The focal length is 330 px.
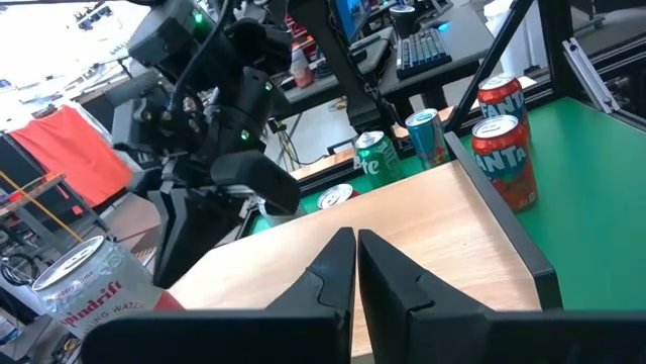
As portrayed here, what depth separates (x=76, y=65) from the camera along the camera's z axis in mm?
4567

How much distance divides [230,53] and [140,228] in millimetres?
4181

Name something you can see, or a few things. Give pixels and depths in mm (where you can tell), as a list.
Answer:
- shelf [404,243]
- white can [96,288]: 241 mm

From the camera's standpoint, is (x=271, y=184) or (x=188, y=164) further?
(x=188, y=164)

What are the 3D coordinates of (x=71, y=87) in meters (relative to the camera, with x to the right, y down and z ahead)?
(-3.645, -1.396, 4.622)

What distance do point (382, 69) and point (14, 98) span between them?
5.487 metres

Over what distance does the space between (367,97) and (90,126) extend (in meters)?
5.671

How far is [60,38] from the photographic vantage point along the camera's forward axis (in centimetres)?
442.6

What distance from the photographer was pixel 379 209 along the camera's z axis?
0.343 metres

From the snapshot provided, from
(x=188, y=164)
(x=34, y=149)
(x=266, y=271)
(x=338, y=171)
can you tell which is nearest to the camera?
(x=188, y=164)

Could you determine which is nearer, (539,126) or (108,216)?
(539,126)

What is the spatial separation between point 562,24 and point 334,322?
2.444ft

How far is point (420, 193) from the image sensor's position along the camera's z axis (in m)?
0.332

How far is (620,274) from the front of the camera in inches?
12.89

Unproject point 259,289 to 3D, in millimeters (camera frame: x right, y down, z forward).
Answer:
(-65, 102, 321)

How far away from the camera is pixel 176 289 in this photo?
0.395 meters

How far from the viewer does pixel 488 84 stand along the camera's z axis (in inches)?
21.21

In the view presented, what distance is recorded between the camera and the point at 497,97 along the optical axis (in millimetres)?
518
